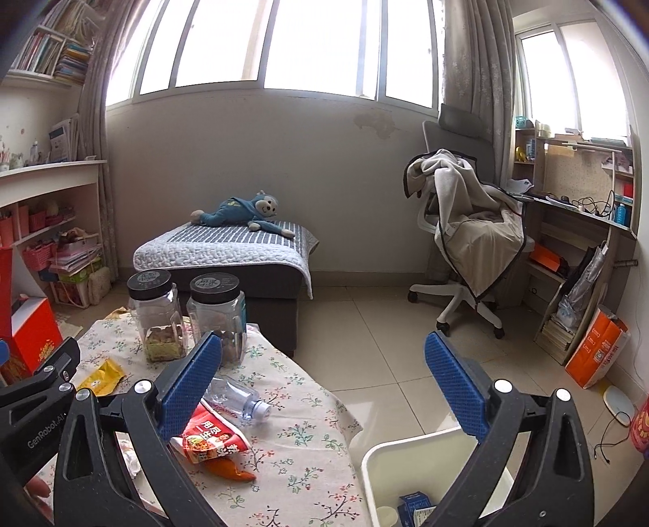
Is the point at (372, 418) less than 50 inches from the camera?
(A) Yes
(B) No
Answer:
(A) Yes
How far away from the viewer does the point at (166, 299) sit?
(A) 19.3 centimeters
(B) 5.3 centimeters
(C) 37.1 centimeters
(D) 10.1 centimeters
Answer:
(C) 37.1 centimeters
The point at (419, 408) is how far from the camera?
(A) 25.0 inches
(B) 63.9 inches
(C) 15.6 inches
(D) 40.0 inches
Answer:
(A) 25.0 inches
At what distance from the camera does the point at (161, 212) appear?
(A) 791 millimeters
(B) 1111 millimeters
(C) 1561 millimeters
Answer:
(B) 1111 millimeters
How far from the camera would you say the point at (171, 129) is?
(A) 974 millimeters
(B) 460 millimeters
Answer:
(A) 974 millimeters
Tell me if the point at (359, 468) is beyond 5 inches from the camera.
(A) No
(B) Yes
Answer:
(B) Yes
